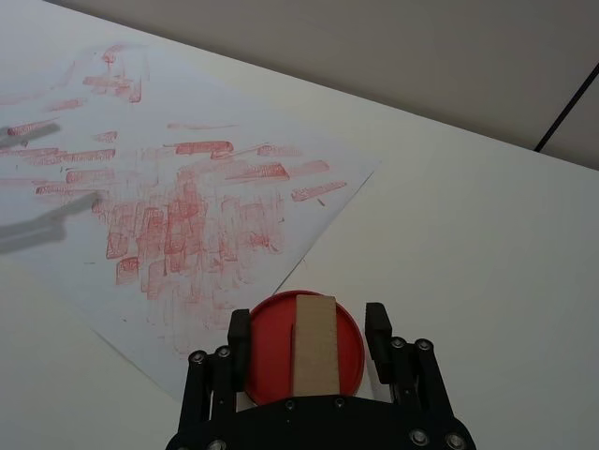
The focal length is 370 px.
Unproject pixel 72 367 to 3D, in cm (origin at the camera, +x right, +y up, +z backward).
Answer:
(-11.2, -7.1, -18.2)

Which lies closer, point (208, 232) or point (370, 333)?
point (370, 333)

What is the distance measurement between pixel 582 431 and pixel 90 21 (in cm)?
51.8

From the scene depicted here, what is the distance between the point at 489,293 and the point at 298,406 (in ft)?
0.534

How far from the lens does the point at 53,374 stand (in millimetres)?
179

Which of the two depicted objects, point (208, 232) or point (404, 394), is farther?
point (208, 232)

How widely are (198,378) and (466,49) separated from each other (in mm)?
292

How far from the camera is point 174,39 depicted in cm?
38.9

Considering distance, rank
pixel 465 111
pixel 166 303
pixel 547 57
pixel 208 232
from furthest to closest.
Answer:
pixel 465 111
pixel 547 57
pixel 208 232
pixel 166 303

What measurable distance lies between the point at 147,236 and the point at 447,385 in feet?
0.631

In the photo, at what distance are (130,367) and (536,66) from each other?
332 mm

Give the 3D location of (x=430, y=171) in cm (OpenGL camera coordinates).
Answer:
(10.3, 4.2, -28.5)

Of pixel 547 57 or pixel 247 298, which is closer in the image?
pixel 247 298

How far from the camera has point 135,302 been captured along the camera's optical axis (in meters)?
0.205

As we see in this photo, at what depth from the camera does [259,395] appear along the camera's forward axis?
0.168 meters

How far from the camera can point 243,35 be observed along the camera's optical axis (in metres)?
0.352

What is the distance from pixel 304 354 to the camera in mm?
148

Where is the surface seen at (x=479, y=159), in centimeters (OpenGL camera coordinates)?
(14.7, 5.3, -29.6)

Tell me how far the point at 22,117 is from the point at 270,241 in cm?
22.6

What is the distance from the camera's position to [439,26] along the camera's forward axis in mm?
277

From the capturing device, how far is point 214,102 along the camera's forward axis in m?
0.317

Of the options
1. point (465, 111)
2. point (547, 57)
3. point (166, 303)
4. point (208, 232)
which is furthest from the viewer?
point (465, 111)

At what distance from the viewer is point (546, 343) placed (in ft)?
0.676
